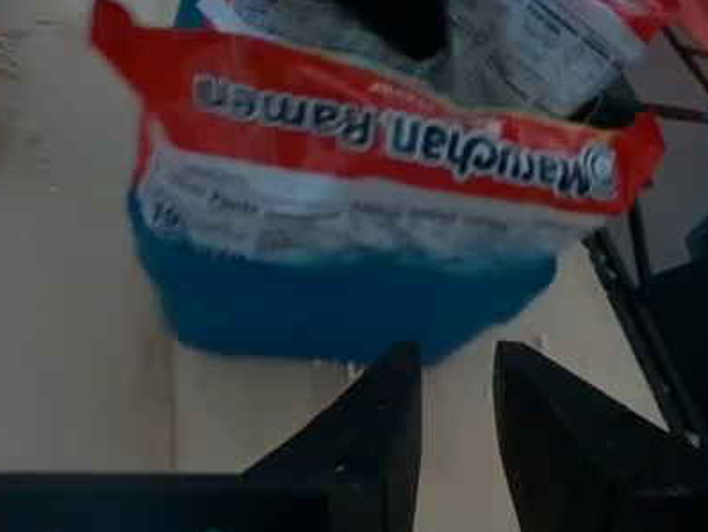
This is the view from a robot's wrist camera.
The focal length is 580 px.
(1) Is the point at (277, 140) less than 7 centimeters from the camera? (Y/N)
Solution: N
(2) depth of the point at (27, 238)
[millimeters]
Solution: about 222 millimeters
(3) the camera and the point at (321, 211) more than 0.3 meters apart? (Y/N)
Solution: N
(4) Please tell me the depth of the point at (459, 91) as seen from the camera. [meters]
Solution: about 0.169 meters
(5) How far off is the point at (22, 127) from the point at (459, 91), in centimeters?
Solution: about 18.4 centimeters
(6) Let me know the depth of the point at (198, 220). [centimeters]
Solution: about 14.9 centimeters
